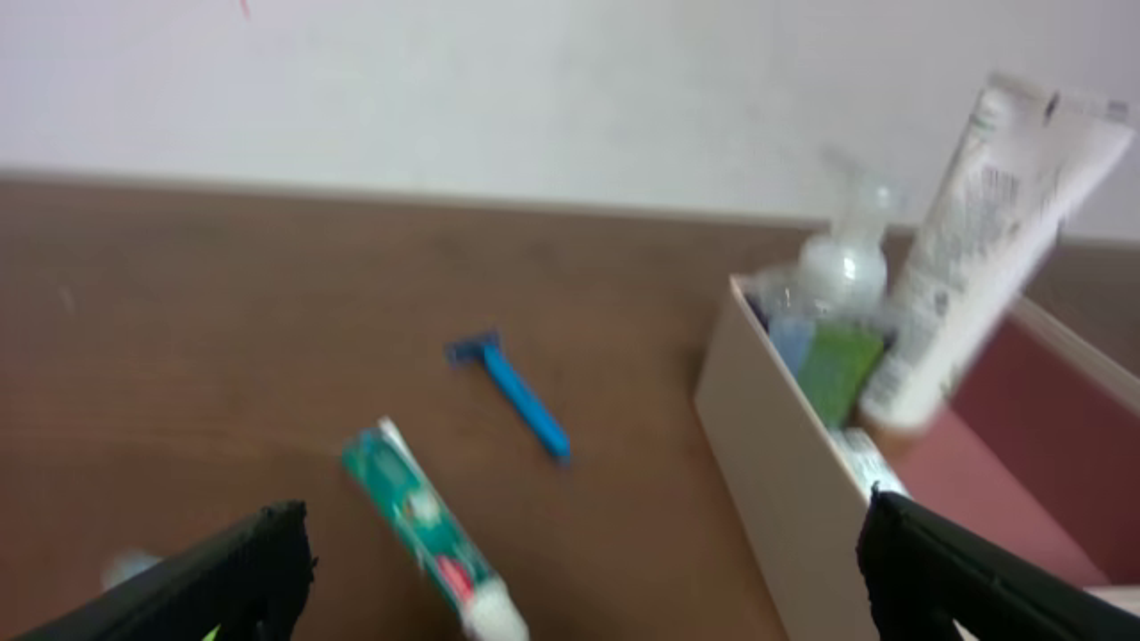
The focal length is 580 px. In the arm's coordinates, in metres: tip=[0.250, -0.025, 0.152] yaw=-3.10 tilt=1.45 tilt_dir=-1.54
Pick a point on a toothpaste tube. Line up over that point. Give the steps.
Toothpaste tube: pixel (378, 460)
Going straight down, the gripper lands: below the image
Error right in the image ≈ -0.077 m
Error up in the image ≈ 0.144 m
Image right, in the arm's axes = (cos(yaw), sin(yaw)) = (cos(-3.10), sin(-3.10)) = (-0.999, -0.042)
Image up, in the arm's axes = (-sin(yaw), cos(yaw)) = (0.042, -0.999)
Move = error right × image right + error up × image up = -0.077 × (-0.999, -0.042) + 0.144 × (0.042, -0.999) = (0.083, -0.141) m
Target = tip + move = (0.250, -0.025) + (0.083, -0.141) = (0.333, -0.166) m
Length of the move = √(0.083² + (-0.141)²) = 0.164 m
Lined up already (within 0.02 m)? 0.164 ≥ 0.02, so no
